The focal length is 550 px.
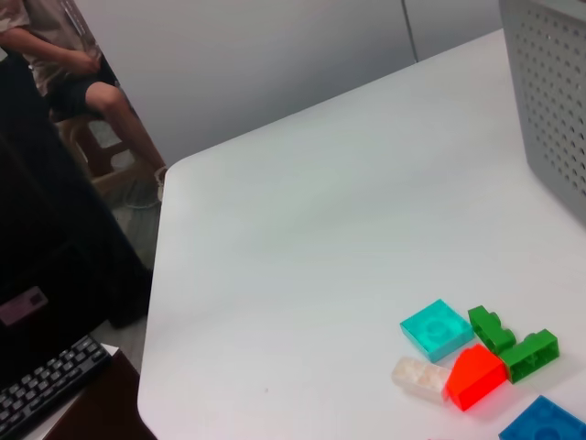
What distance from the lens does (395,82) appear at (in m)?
0.67

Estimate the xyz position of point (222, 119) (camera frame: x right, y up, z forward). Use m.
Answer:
(-0.107, 0.146, 0.787)

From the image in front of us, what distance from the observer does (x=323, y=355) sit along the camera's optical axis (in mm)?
366

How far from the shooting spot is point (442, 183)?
470mm

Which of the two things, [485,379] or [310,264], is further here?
[310,264]

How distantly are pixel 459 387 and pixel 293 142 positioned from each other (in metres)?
0.39

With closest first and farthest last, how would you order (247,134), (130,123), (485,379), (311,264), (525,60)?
(485,379), (525,60), (311,264), (247,134), (130,123)

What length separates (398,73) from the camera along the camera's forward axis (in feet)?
2.24

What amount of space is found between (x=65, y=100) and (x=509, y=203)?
2068 mm

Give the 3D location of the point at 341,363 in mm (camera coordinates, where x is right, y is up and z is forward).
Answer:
(28, -90, 355)

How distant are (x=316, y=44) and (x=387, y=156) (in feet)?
0.86

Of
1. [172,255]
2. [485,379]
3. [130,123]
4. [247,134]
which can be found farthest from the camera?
[130,123]

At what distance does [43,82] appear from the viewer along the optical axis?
2115mm

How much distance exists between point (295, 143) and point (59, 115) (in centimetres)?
183.8

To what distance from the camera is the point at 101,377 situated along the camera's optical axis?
0.74m

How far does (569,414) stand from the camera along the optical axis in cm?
26.8

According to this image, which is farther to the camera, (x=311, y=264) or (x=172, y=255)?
(x=172, y=255)

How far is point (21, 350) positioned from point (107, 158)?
1.92 metres

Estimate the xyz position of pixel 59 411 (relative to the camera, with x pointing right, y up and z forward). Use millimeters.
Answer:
(-303, -239, 711)

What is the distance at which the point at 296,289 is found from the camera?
0.43 meters

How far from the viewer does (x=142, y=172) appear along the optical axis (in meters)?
2.27

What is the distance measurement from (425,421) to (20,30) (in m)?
2.07

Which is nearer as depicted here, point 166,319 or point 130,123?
point 166,319
